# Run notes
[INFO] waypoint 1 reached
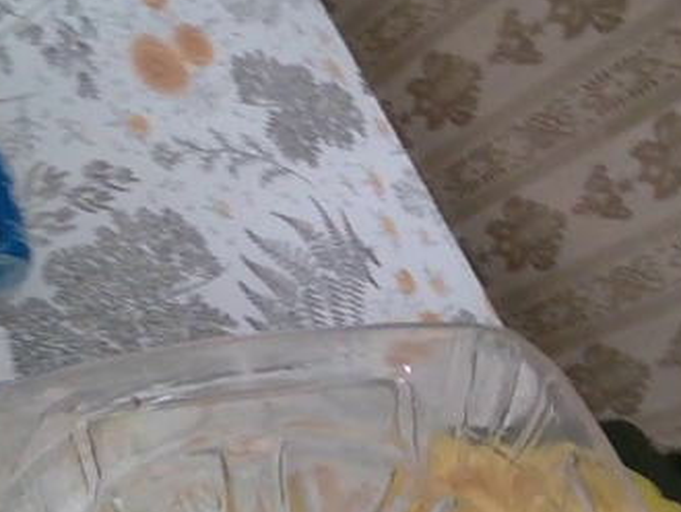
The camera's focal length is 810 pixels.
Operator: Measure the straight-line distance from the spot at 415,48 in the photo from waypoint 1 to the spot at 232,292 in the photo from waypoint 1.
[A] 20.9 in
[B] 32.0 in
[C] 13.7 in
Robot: [C] 13.7 in
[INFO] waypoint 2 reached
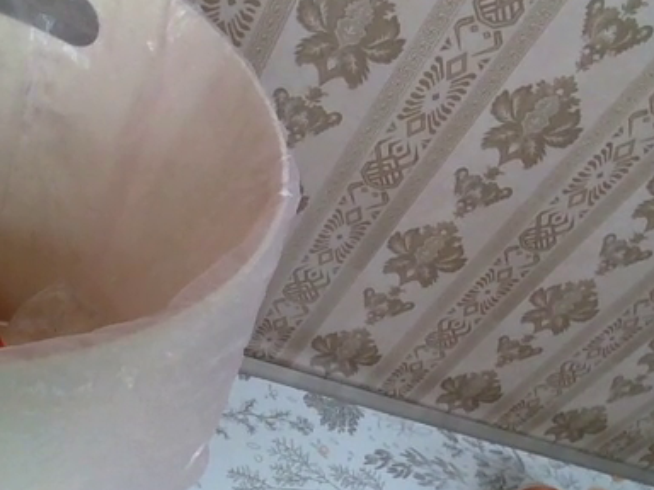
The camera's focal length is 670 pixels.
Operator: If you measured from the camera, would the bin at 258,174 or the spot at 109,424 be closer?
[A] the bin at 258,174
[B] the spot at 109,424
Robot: [B] the spot at 109,424
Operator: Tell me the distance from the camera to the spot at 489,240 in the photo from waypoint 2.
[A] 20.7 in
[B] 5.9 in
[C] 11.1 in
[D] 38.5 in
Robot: [A] 20.7 in
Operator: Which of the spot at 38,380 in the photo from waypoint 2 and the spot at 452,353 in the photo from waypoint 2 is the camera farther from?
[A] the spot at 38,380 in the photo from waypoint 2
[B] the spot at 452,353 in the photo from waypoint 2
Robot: [B] the spot at 452,353 in the photo from waypoint 2
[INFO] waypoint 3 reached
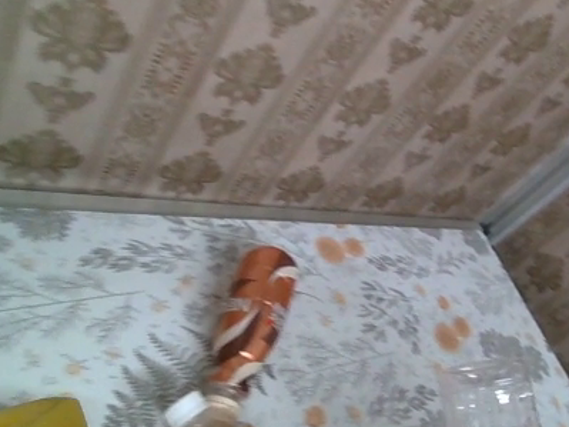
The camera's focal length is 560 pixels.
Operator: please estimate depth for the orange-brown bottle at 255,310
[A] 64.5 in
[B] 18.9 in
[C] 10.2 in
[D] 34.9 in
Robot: [B] 18.9 in
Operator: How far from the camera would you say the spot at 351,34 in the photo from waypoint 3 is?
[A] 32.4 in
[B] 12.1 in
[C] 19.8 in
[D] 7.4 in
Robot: [C] 19.8 in
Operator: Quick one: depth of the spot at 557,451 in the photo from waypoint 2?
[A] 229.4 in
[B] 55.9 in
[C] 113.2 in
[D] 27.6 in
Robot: [D] 27.6 in
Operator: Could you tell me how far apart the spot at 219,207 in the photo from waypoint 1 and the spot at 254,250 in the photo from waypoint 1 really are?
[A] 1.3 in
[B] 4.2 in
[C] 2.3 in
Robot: [A] 1.3 in
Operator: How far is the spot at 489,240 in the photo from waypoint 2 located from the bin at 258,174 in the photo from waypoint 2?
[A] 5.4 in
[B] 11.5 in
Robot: [B] 11.5 in
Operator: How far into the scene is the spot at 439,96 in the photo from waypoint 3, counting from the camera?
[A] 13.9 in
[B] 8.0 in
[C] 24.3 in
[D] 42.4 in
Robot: [C] 24.3 in
